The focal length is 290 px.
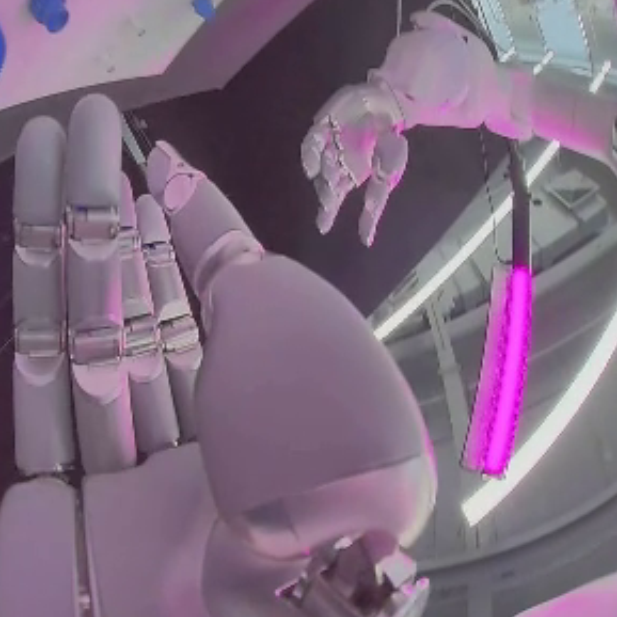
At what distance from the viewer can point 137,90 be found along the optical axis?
0.315 meters

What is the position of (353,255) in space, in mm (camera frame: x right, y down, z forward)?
(218, -200, 1386)

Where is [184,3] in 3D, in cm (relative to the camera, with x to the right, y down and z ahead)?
(-11.8, -26.6, 21.9)

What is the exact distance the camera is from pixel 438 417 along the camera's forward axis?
9.081ft

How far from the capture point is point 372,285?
4.906ft

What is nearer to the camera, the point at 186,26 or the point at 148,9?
the point at 148,9

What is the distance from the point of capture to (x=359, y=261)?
1.413 metres

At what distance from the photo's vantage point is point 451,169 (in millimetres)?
1337

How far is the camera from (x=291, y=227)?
1214mm

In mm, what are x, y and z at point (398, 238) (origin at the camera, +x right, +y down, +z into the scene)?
(452, -268, 1412)

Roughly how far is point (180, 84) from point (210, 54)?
0.076 m

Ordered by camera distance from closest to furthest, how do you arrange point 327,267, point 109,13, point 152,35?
point 109,13 < point 152,35 < point 327,267

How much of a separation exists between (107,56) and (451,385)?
2.812m

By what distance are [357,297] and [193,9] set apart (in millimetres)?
1334

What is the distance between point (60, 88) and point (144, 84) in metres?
0.177

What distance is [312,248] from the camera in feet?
4.322

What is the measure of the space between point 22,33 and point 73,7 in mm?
42

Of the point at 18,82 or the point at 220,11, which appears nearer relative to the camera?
the point at 18,82

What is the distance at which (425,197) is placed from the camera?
1.358 metres

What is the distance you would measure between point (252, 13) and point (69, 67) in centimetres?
36.2

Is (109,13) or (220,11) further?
(220,11)

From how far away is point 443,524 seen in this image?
234.1 cm

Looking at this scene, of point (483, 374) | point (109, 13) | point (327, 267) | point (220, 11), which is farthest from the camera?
point (327, 267)
